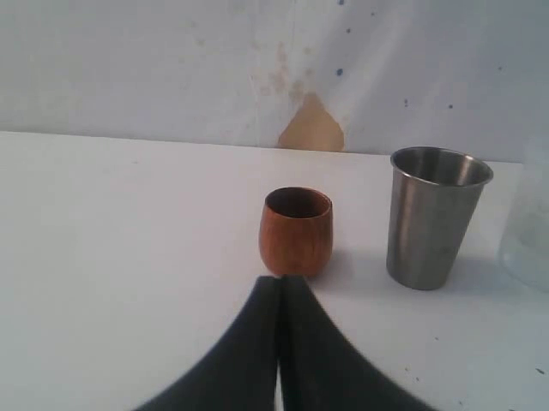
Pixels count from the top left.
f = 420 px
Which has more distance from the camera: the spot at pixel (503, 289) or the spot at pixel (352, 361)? The spot at pixel (503, 289).
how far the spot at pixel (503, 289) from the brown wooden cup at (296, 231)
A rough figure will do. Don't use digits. Twenty-one centimetres.
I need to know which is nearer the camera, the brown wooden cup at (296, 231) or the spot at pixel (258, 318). The spot at pixel (258, 318).
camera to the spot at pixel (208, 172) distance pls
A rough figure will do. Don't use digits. Sixty-three centimetres.
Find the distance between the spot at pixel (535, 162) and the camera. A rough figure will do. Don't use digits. Thirty-nine centimetres.
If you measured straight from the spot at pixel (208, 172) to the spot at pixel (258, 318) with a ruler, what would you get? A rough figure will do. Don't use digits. Fifty-five centimetres.
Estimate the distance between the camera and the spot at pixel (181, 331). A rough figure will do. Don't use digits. Thirty-five centimetres.
